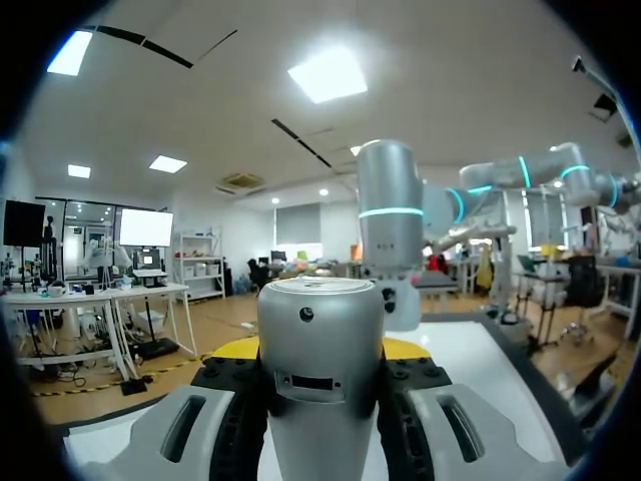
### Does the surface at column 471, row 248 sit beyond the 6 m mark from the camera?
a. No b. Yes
a

